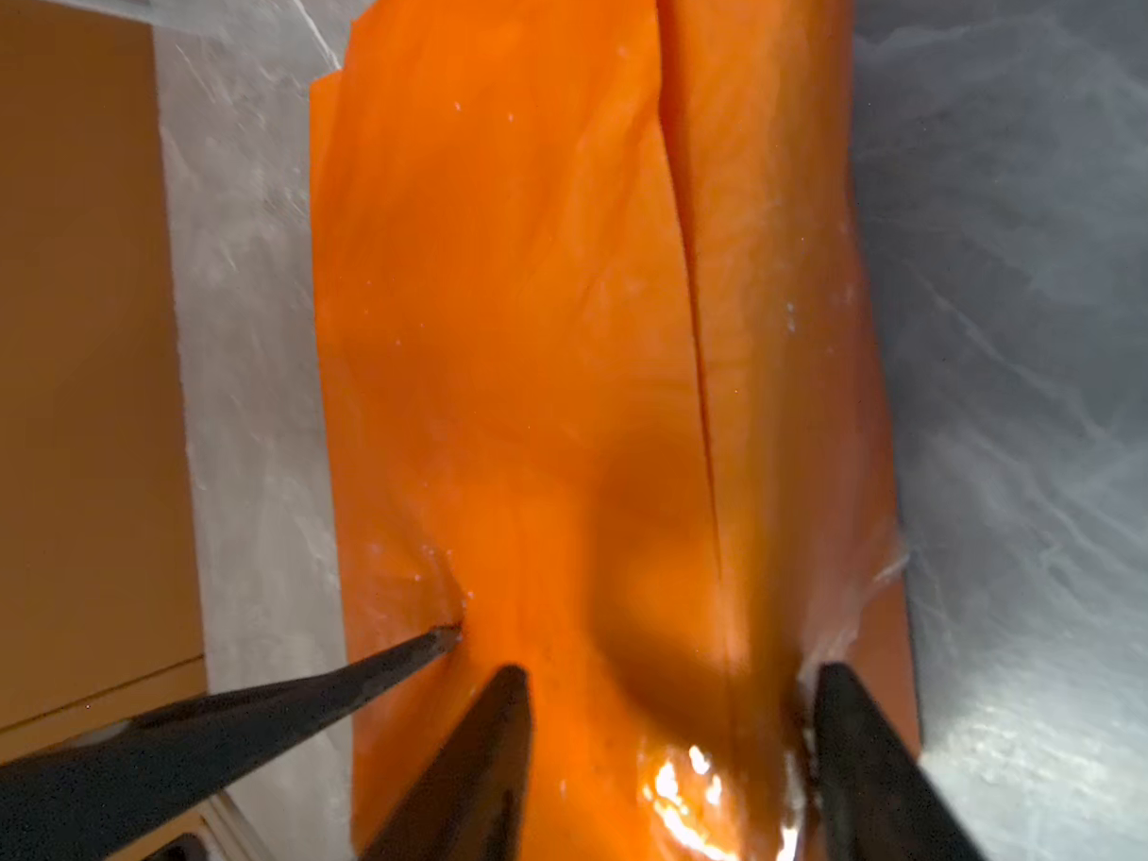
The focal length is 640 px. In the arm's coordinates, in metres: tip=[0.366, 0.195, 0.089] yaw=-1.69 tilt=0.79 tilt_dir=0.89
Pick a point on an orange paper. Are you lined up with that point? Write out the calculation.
Orange paper: pixel (610, 427)
Going straight down, the gripper lands at: (684, 692)
Offset right in the picture ≈ -0.016 m
Offset up in the picture ≈ 0.036 m
Picture right, in the arm's axes = (cos(yaw), sin(yaw)) = (cos(-1.69), sin(-1.69)) = (-0.119, -0.993)
Picture up, in the arm's axes = (-sin(yaw), cos(yaw)) = (0.993, -0.119)
Move = offset right · picture right + offset up · picture up = -0.016 · (-0.119, -0.993) + 0.036 · (0.993, -0.119) = (0.038, 0.012) m
New position = tip + move = (0.366, 0.195) + (0.038, 0.012) = (0.404, 0.207) m
Distance to move = √(0.038² + 0.012²) = 0.040 m
Lined up (within 0.02 m)? 0.040 ≥ 0.02, so no
